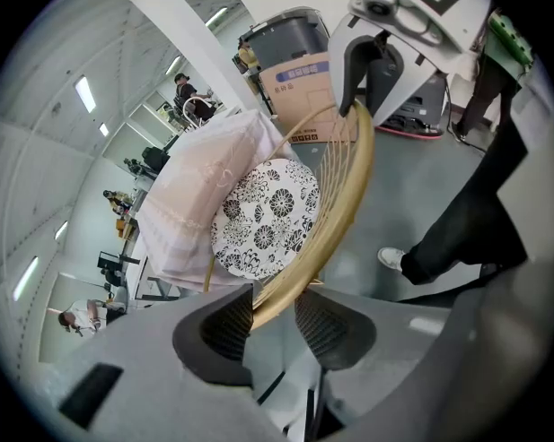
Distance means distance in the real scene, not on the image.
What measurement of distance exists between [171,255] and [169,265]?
3.1 cm

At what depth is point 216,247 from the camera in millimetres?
399

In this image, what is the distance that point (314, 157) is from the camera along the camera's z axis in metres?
1.049

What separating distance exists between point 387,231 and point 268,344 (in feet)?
3.146

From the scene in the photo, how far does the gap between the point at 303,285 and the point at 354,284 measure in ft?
2.374

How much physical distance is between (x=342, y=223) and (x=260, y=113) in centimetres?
49.1

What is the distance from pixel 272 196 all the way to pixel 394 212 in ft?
2.422

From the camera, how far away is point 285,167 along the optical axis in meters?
0.384

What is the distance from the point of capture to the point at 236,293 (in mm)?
74

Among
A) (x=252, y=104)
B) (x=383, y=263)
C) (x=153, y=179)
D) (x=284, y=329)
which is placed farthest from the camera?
(x=153, y=179)

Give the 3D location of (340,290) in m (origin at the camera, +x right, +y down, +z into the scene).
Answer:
(0.337, 0.372, 0.637)

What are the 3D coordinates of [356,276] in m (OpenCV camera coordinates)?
(0.422, 0.295, 0.630)

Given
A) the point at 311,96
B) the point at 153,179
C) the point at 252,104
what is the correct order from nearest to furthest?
the point at 311,96 → the point at 252,104 → the point at 153,179

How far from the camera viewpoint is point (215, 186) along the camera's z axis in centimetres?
35.1

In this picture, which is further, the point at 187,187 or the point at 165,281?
the point at 187,187

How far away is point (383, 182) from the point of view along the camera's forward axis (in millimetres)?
732

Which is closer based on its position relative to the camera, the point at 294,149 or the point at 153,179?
the point at 294,149

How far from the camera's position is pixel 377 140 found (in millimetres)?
845

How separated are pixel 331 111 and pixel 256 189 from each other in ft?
3.040

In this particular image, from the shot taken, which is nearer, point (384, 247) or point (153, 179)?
point (384, 247)

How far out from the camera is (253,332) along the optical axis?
720mm

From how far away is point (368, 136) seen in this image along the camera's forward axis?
0.091 meters

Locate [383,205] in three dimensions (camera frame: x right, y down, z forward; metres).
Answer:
(0.638, -0.090, 0.689)
